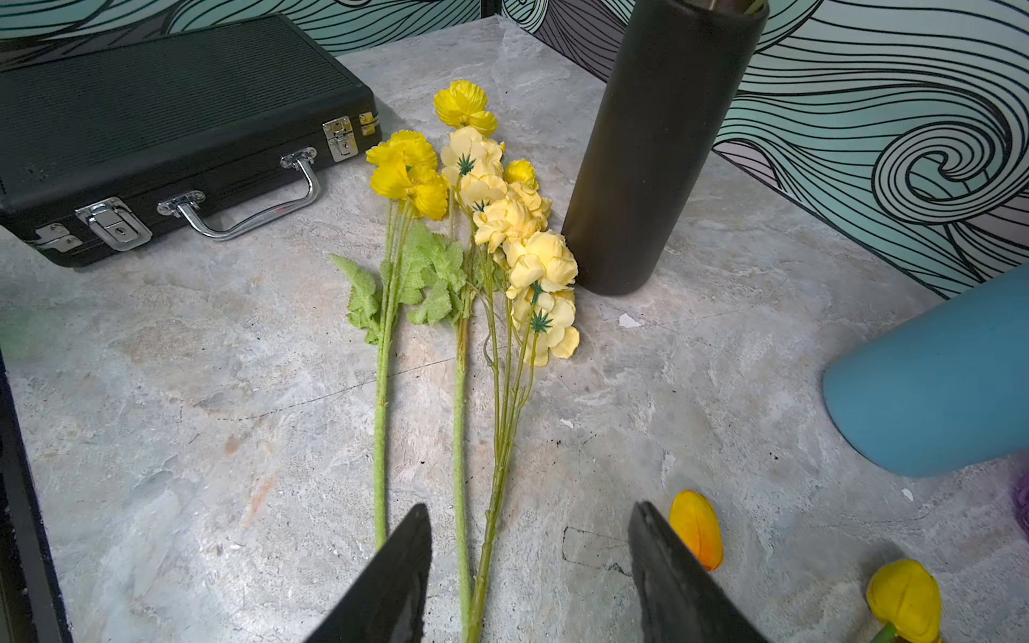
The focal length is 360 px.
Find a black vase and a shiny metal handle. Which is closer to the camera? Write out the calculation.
Black vase: pixel (687, 47), depth ~ 20.0 cm
Shiny metal handle: pixel (180, 206), depth ~ 31.4 cm
Comparison: 20.0 < 31.4
Answer: black vase
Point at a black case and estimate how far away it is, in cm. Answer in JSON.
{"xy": [144, 121], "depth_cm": 31.3}
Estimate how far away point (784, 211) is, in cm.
46.4
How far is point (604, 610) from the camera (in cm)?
22.7
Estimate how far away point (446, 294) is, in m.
0.309
